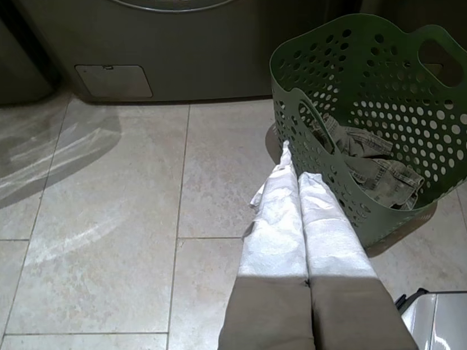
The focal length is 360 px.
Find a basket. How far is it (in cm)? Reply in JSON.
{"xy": [349, 72], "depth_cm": 80.4}
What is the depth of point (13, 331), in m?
0.728
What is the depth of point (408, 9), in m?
0.736
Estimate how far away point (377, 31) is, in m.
0.702
